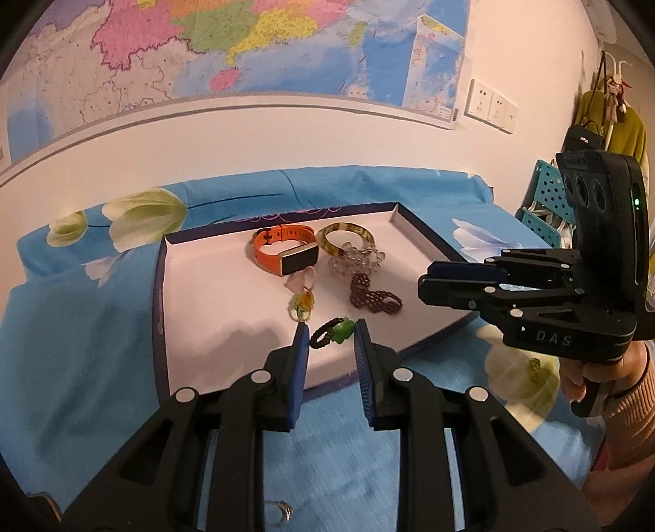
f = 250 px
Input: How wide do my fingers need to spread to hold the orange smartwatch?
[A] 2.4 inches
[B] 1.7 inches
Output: A
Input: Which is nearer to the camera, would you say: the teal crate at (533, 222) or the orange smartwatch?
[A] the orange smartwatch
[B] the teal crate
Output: A
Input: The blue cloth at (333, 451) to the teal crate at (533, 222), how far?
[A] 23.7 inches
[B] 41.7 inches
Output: B
